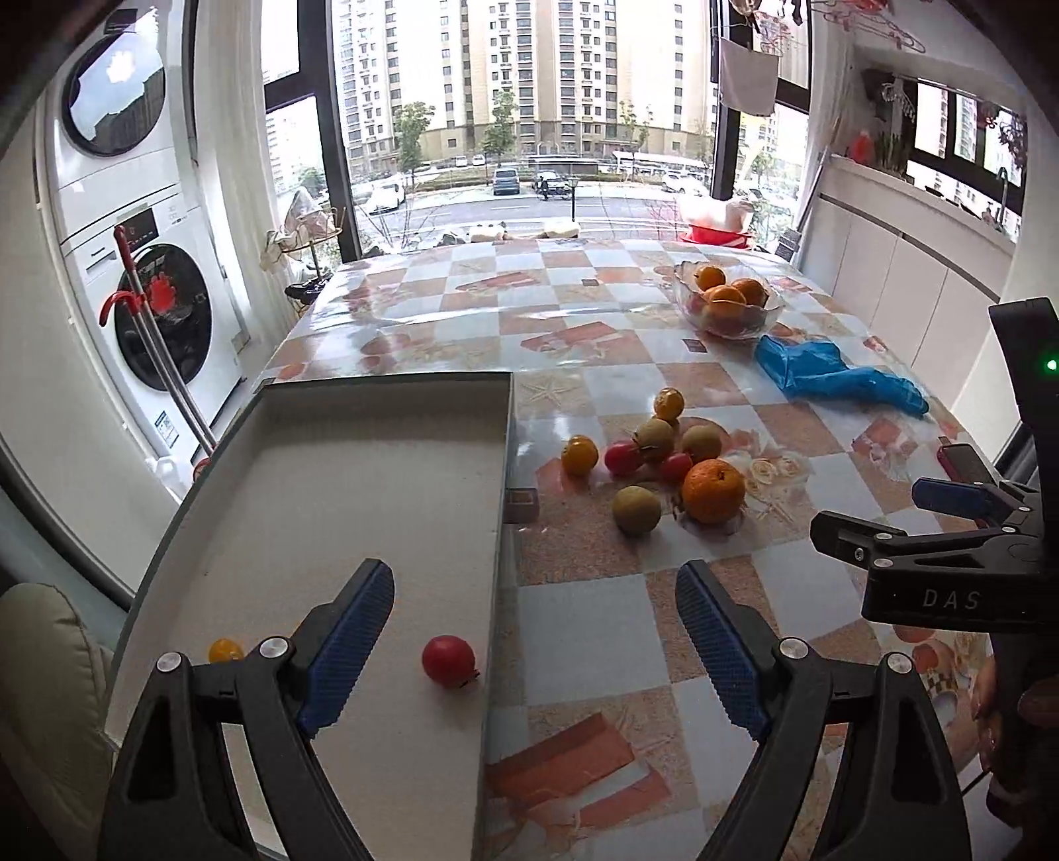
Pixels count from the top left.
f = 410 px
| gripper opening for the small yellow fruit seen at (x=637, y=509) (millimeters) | 27 |
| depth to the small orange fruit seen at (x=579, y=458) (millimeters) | 241 |
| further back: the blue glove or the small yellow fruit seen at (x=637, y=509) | blue glove |
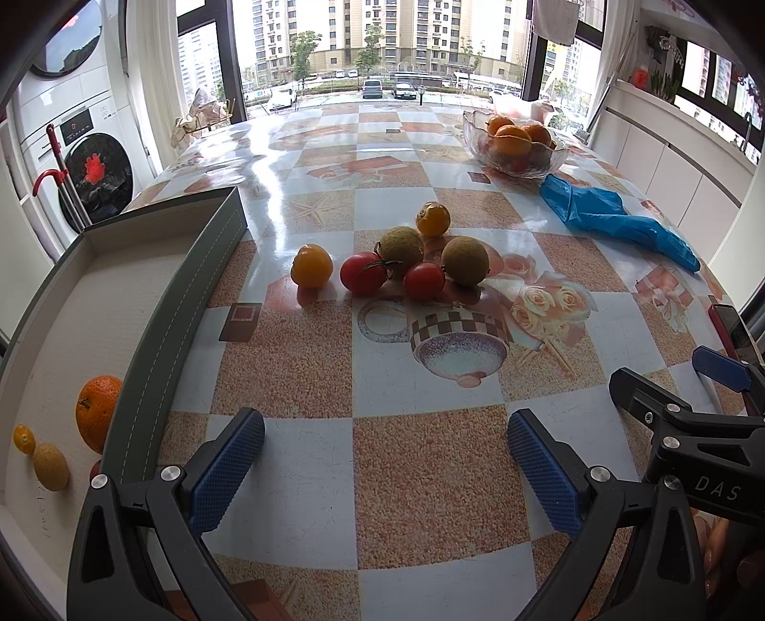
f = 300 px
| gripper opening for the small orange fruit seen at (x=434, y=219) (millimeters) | 22 |
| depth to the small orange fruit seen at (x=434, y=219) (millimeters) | 173 |
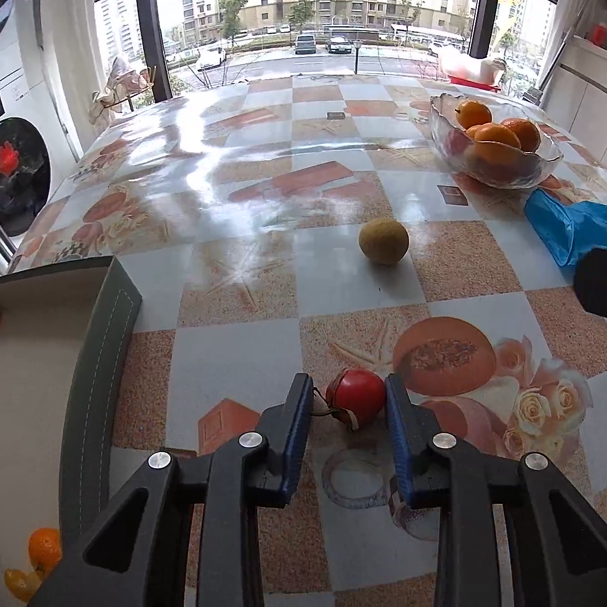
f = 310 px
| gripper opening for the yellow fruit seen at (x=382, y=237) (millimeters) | 26 |
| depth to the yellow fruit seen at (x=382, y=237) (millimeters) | 154 |
